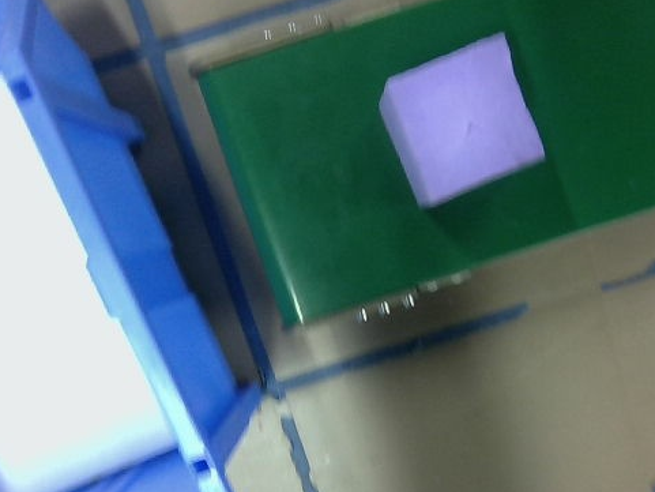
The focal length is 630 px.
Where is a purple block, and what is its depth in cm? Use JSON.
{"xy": [462, 119], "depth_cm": 32.5}
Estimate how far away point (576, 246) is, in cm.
42.9
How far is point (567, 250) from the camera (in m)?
0.429
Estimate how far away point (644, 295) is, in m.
0.435
